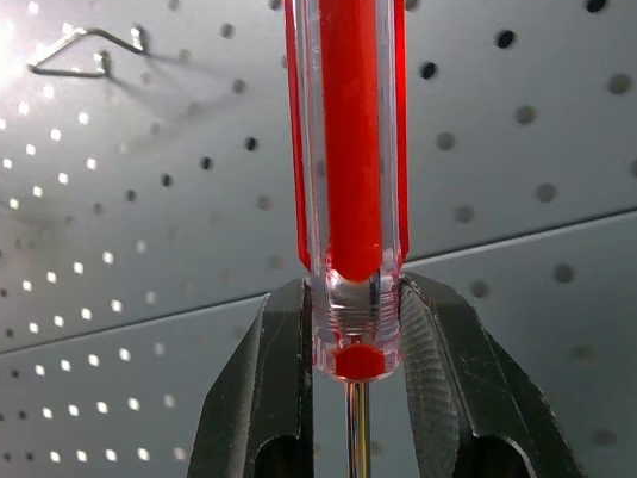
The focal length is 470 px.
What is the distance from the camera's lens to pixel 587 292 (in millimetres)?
152

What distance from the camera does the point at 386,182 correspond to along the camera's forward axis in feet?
0.299

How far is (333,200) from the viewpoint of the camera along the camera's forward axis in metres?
0.091

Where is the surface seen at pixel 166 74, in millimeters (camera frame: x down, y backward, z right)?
(-76, -216, -70)

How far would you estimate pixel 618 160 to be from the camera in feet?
0.485

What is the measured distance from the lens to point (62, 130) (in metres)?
0.243

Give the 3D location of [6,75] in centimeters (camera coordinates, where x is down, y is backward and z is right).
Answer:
(-9.1, -25.8, -17.4)

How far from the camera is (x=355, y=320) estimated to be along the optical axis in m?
0.097

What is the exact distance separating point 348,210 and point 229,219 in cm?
12.6

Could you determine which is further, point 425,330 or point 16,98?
point 16,98

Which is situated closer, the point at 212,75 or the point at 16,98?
the point at 212,75

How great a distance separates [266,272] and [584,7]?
148 mm

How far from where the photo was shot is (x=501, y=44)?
16.0 cm

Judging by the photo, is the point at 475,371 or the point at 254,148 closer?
the point at 475,371

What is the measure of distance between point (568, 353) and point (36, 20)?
290mm

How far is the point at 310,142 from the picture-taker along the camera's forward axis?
0.295 feet

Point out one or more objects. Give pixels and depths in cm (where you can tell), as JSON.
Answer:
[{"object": "bare metal hook", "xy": [87, 53]}, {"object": "screwdriver", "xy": [348, 117], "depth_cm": 8.6}]

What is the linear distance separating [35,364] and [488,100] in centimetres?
26.8
